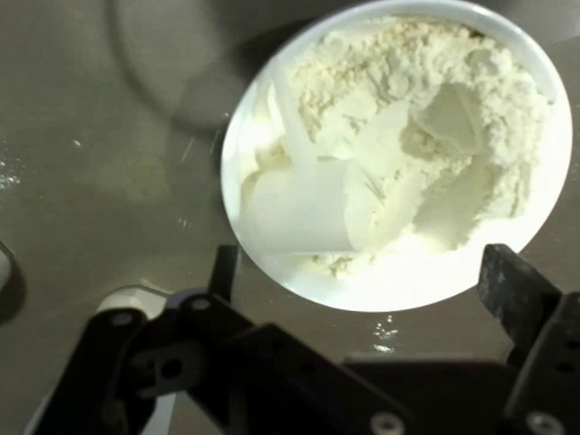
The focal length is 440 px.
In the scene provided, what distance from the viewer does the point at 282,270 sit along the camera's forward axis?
243 mm

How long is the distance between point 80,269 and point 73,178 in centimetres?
7.5

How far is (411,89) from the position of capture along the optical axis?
0.200m

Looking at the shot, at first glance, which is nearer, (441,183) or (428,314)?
(441,183)

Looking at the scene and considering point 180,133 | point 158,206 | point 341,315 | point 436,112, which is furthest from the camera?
point 341,315

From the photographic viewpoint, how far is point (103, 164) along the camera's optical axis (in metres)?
0.281

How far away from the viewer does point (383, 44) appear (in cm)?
19.8

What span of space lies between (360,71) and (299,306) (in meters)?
0.197

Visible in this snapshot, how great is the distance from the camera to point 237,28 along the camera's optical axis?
9.55 inches

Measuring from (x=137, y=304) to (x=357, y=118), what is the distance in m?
0.208

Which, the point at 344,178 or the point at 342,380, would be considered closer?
the point at 342,380

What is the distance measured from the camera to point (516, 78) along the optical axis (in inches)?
7.54

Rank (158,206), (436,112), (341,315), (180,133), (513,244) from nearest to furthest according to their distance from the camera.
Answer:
(436,112) → (513,244) → (180,133) → (158,206) → (341,315)

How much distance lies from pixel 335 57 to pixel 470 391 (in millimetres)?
160

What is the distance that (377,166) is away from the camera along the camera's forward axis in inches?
9.33

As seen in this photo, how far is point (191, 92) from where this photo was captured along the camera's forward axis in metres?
0.259

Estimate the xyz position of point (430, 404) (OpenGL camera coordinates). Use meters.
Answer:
(0.027, -0.036, -0.085)

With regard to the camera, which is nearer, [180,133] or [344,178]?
[344,178]

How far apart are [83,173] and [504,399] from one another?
0.272 metres

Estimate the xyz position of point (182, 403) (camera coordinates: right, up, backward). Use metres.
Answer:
(-0.098, -0.171, -0.404)

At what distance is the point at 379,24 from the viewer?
0.194 m

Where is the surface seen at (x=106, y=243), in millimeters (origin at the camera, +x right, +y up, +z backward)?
(-130, -18, -311)

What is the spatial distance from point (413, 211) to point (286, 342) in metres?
0.173
